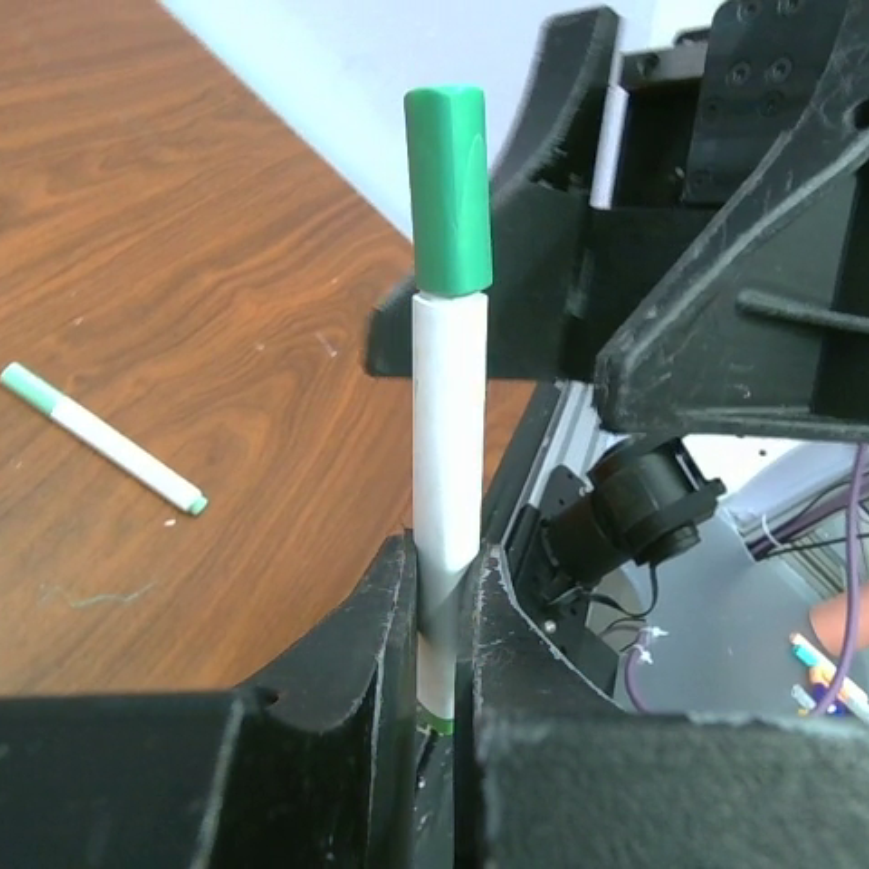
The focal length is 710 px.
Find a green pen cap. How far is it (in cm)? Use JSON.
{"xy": [442, 116], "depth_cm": 10.3}
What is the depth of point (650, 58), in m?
0.195
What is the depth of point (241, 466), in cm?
43.8
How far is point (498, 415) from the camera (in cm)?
66.0
